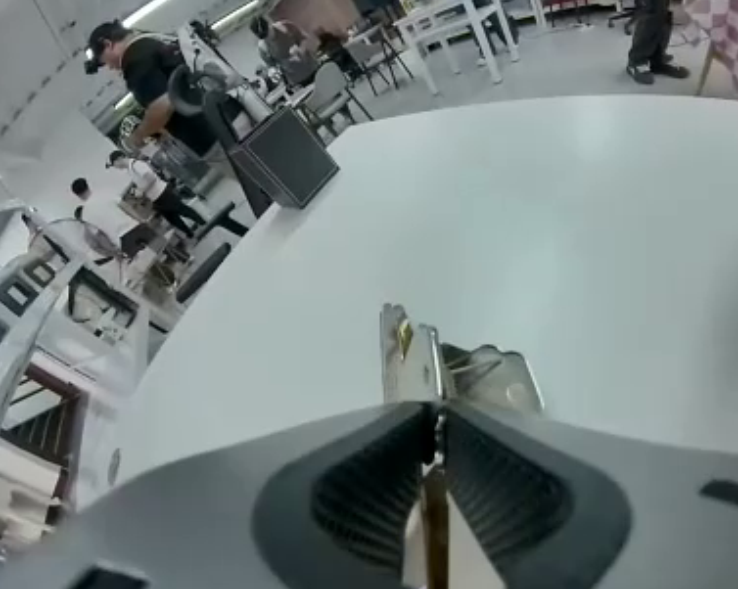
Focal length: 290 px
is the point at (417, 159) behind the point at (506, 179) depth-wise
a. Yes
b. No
a. Yes
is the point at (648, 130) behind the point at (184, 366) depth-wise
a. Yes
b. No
b. No
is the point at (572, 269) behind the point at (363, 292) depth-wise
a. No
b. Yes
a. No
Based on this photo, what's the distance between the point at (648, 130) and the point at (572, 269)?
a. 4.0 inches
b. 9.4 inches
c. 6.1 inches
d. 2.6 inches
c. 6.1 inches
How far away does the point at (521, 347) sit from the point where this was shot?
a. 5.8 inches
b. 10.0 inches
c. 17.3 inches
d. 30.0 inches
a. 5.8 inches
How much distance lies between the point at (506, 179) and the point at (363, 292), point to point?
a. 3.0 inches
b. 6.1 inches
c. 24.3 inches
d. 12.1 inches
b. 6.1 inches
